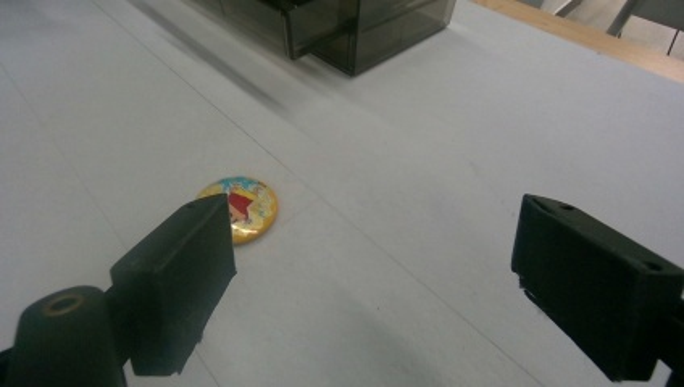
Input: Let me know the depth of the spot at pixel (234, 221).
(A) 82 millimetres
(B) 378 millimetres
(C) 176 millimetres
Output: (C) 176 millimetres
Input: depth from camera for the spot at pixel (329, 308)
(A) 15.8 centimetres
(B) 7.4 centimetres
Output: (A) 15.8 centimetres
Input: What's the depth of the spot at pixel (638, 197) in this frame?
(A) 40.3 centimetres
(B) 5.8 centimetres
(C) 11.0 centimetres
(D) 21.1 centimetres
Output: (D) 21.1 centimetres
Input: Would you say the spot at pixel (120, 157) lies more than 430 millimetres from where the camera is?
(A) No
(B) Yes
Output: (A) No
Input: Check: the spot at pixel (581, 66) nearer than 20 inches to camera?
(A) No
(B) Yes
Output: (B) Yes
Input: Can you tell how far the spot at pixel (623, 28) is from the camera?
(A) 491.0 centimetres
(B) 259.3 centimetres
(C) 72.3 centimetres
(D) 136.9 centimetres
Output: (D) 136.9 centimetres
